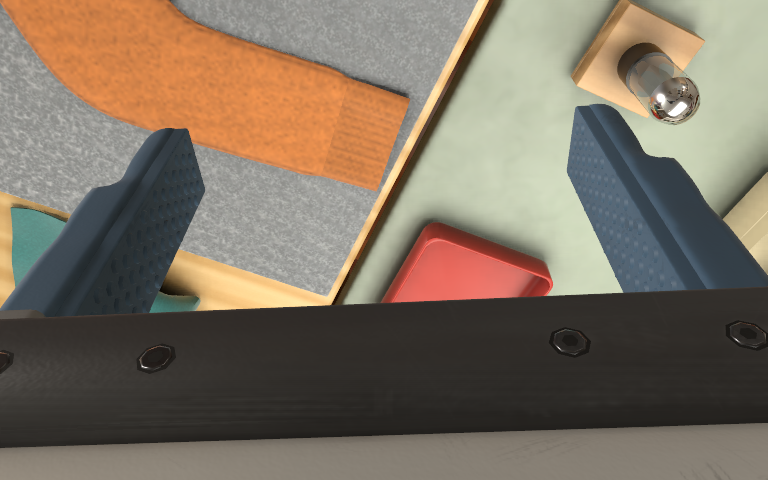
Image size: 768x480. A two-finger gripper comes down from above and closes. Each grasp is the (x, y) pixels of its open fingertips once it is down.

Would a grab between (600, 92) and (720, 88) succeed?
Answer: Yes

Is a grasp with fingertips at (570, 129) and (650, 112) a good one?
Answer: No

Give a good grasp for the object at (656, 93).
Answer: [[622, 87], [700, 86]]

